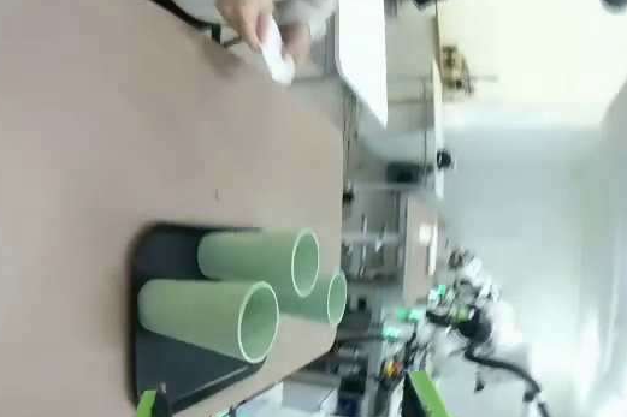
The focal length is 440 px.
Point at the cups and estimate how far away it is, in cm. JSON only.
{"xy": [249, 292], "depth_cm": 44.7}
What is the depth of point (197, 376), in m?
0.622
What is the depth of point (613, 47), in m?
3.435
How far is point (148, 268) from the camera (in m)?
0.531
